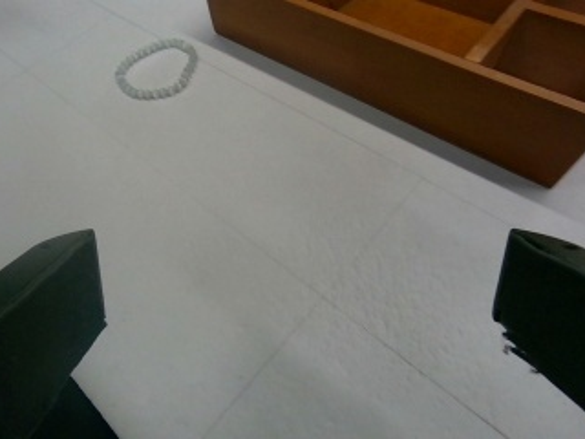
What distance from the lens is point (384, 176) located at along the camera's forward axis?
236 mm

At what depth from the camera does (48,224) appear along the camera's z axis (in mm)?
231

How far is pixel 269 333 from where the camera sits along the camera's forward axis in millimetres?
192

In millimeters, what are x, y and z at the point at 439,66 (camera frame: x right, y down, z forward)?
(77, -80, 214)

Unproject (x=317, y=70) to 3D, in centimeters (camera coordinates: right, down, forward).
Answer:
(1.6, -10.2, 27.4)

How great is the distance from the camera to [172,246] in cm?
21.9

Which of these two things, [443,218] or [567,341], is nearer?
[567,341]

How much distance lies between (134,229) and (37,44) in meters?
0.23

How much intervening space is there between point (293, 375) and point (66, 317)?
0.13 meters

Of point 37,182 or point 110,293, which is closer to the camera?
point 110,293

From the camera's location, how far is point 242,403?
17.6cm

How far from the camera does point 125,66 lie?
0.982ft

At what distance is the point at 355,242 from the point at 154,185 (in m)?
0.13

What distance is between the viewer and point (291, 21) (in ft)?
0.84

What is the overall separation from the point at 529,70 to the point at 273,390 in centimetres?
23.3

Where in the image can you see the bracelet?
[158,68]

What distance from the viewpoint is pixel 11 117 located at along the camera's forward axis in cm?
28.0
